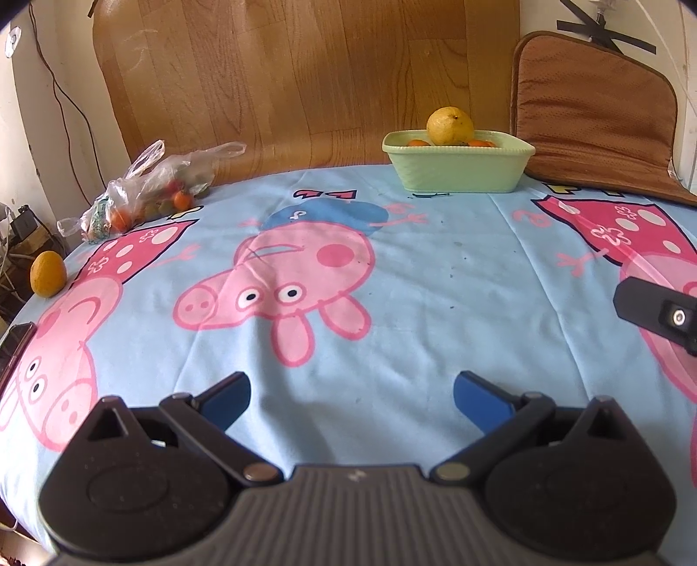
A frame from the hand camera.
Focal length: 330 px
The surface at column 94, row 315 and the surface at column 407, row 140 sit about 0.45m from each other.
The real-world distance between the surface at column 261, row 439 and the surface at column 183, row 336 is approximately 0.11m.
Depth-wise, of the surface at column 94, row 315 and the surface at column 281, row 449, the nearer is the surface at column 281, row 449.
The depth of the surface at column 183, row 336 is 0.21m.
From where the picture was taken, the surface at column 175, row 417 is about 0.08m away.
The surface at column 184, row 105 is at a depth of 0.46m.
